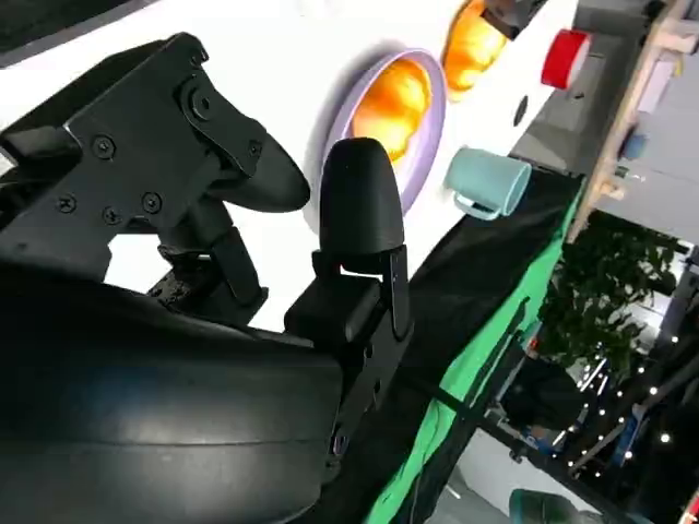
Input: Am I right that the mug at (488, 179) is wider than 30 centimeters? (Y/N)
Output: N.
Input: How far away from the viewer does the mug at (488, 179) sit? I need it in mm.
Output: Approximately 581 millimeters.
